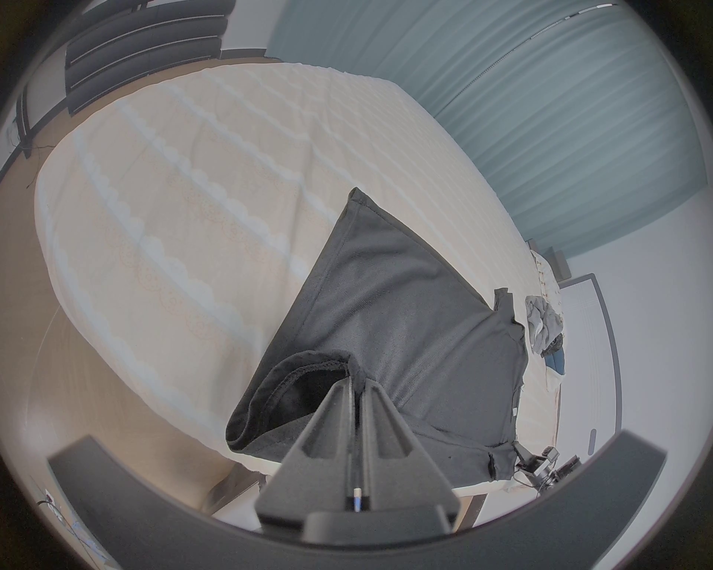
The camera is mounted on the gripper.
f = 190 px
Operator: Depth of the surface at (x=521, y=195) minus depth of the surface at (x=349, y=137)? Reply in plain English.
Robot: The surface at (x=521, y=195) sits deeper in the scene than the surface at (x=349, y=137), by 82.2 centimetres.
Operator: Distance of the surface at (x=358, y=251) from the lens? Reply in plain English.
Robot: The picture puts the surface at (x=358, y=251) at a depth of 21.6 centimetres.
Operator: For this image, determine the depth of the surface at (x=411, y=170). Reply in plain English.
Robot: The distance from the camera to the surface at (x=411, y=170) comes out to 36.9 centimetres.
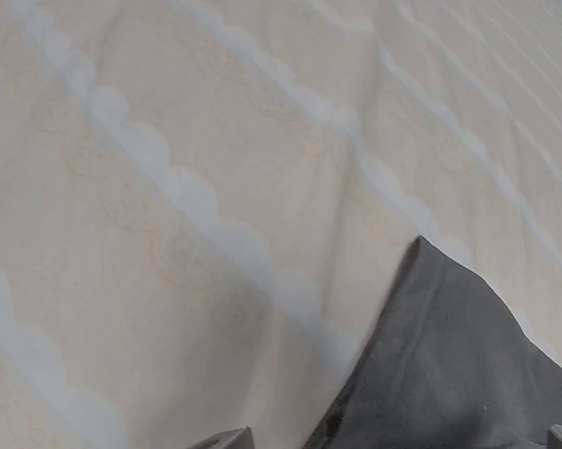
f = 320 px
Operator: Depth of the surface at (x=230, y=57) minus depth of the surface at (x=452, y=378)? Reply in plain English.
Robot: The surface at (x=230, y=57) sits deeper in the scene than the surface at (x=452, y=378), by 4.9 centimetres.
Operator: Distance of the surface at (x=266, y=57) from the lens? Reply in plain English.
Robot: The picture puts the surface at (x=266, y=57) at a depth of 17.1 centimetres.
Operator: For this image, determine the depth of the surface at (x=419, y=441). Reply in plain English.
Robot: The distance from the camera to the surface at (x=419, y=441) comes out to 10.3 centimetres.
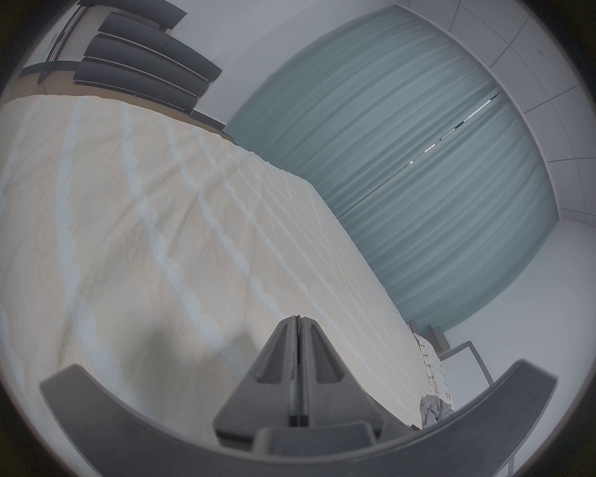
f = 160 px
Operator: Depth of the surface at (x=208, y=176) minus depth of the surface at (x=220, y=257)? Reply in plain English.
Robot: The surface at (x=208, y=176) sits deeper in the scene than the surface at (x=220, y=257), by 6.2 centimetres.
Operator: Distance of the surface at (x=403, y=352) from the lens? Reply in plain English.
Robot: The picture puts the surface at (x=403, y=352) at a depth of 52.1 centimetres.
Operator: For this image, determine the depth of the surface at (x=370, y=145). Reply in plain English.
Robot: The distance from the camera to the surface at (x=370, y=145) comes out to 115.6 centimetres.
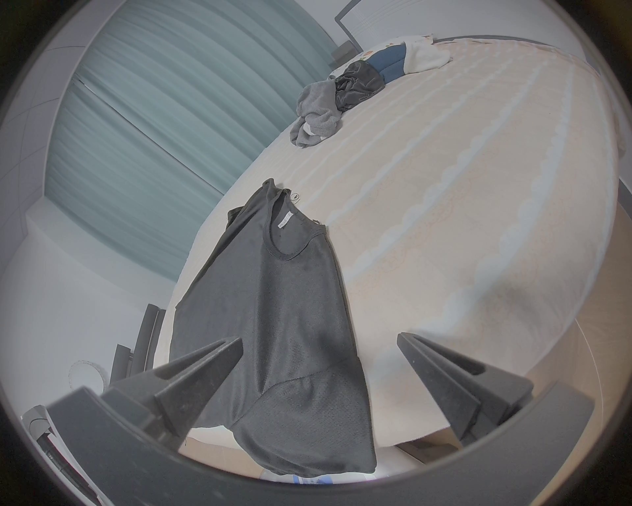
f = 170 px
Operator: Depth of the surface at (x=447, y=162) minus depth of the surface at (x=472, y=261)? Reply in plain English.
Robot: The surface at (x=447, y=162) sits deeper in the scene than the surface at (x=472, y=261), by 4.5 centimetres.
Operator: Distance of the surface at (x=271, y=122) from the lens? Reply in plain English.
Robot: The picture puts the surface at (x=271, y=122) at a depth of 122.1 centimetres.
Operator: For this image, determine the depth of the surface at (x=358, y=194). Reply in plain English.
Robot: The distance from the camera to the surface at (x=358, y=194) comes out to 19.7 centimetres.
